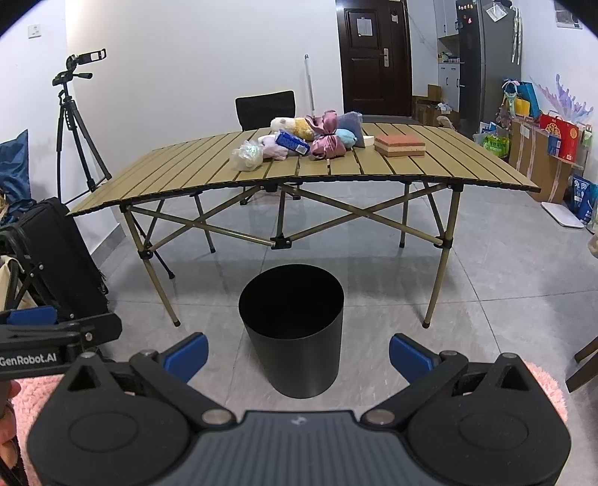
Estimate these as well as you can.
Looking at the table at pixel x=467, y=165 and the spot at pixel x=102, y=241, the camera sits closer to the table at pixel x=467, y=165.
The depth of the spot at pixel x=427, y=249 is 109 centimetres.
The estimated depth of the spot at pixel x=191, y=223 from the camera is 63 centimetres.
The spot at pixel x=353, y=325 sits 84 centimetres from the camera.
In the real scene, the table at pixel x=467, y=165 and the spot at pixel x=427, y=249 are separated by 62 centimetres, point to point.
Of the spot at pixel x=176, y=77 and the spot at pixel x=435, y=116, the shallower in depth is the spot at pixel x=176, y=77.
